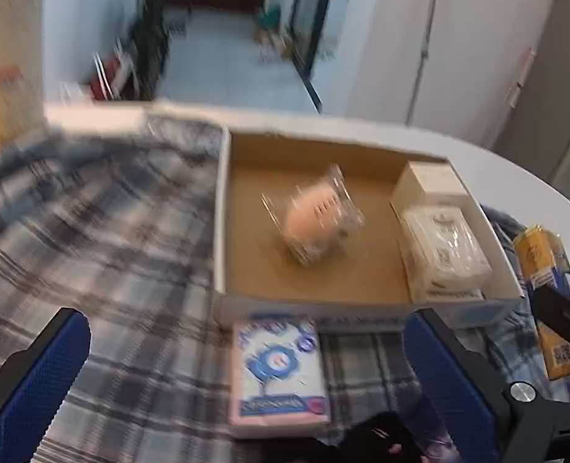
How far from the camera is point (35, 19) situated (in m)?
0.259

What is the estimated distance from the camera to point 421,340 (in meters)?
0.102

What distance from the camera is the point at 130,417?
182 mm

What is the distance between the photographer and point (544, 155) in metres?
1.483

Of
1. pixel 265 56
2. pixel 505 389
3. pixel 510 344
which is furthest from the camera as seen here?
pixel 265 56

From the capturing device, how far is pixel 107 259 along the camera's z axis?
0.255 m

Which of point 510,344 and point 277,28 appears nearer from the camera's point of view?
point 510,344

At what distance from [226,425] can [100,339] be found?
0.311 ft

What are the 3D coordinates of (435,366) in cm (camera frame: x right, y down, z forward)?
(4.1, 3.7, 9.3)

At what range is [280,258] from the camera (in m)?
0.291

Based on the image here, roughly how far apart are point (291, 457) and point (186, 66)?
258.5cm

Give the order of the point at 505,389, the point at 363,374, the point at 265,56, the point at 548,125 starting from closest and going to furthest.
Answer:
1. the point at 505,389
2. the point at 363,374
3. the point at 548,125
4. the point at 265,56

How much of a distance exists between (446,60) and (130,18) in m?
2.392

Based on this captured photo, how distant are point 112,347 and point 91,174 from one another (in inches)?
5.97

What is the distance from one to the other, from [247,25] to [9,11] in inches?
140.73

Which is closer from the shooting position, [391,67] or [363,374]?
[363,374]

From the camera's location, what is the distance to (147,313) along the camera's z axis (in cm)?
23.4

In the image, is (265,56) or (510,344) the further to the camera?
(265,56)

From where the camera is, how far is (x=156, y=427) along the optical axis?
0.596ft

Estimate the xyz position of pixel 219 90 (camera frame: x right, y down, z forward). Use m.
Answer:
(-0.390, -0.850, 2.149)

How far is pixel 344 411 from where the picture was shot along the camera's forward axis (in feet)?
0.711

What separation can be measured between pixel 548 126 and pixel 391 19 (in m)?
0.922

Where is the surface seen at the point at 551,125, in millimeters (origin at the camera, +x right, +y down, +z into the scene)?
(1289, -466, 1419)
